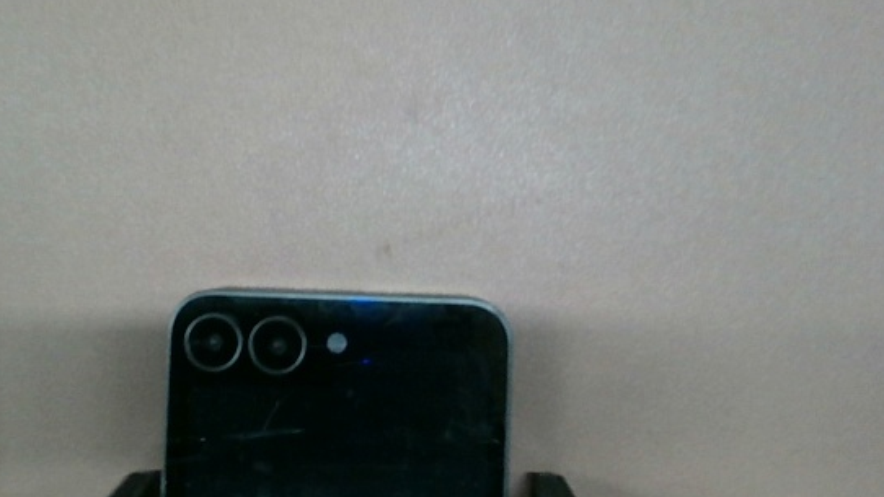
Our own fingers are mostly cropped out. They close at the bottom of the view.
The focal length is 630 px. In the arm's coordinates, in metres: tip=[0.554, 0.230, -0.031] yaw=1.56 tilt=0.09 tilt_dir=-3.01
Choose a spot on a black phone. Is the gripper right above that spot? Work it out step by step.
Black phone: pixel (335, 478)
Going straight down, the gripper lands at: (348, 487)
Error right in the image: about 0.000 m
Error up in the image: about 0.014 m
Image right, in the arm's axes = (cos(yaw), sin(yaw)) = (cos(1.56), sin(1.56)) = (0.011, 1.000)
Image up, in the arm's axes = (-sin(yaw), cos(yaw)) = (-1.000, 0.011)
Move = error right * image right + error up * image up = 0.000 * (0.011, 1.000) + 0.014 * (-1.000, 0.011) = (-0.014, 0.000) m
Target = tip + move = (0.554, 0.230) + (-0.014, 0.000) = (0.540, 0.230) m
Length of the move = sqrt((-0.014)^2 + 0.000^2) = 0.014 m
Lined up (within 0.02 m)? 0.014 < 0.02, so yes
